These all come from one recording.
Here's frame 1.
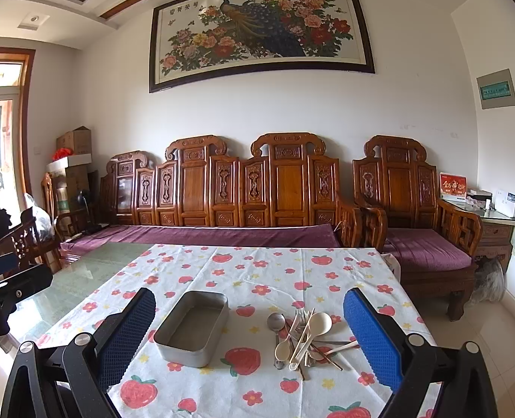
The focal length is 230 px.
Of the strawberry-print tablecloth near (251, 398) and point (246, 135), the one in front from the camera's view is the strawberry-print tablecloth near (251, 398).
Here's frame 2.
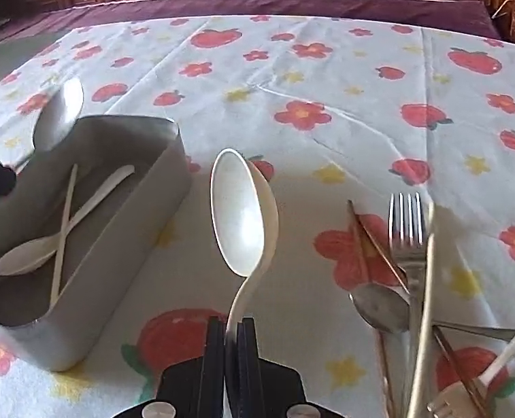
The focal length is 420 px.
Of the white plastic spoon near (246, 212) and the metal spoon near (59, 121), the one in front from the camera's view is the white plastic spoon.
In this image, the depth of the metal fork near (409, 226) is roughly 0.29 m.
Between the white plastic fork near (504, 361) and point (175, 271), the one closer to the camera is the white plastic fork near (504, 361).
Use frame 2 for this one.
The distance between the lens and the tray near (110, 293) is 0.25 m.
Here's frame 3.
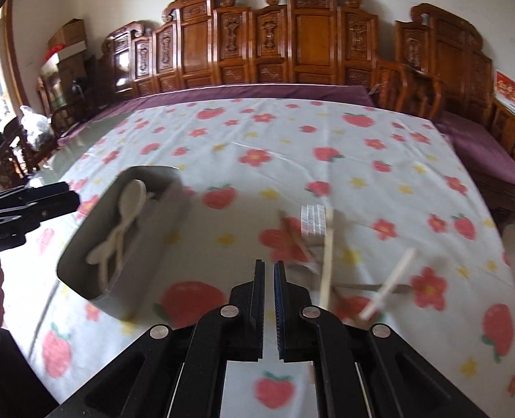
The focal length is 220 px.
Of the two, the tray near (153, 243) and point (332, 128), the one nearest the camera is the tray near (153, 243).
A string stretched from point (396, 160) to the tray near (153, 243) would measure 0.42 m.
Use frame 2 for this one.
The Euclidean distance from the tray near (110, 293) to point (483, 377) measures 0.24 m.
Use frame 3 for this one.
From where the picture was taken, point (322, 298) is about 0.20 m away.
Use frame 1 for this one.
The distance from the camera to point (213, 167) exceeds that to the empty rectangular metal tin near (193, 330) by 1.19 m.
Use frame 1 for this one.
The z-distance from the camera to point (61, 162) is 1.52 m.
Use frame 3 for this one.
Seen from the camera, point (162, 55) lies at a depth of 1.16 m.
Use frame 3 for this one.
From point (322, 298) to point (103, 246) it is 0.28 m.
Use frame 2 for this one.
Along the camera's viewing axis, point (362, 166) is 0.35 m out.
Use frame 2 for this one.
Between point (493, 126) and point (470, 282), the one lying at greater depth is point (493, 126).
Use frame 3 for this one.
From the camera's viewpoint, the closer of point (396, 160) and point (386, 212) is point (386, 212).
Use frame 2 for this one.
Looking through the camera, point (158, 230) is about 0.31 m away.
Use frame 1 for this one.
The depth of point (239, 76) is 1.55 m.
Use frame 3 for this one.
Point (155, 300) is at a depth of 0.22 m.
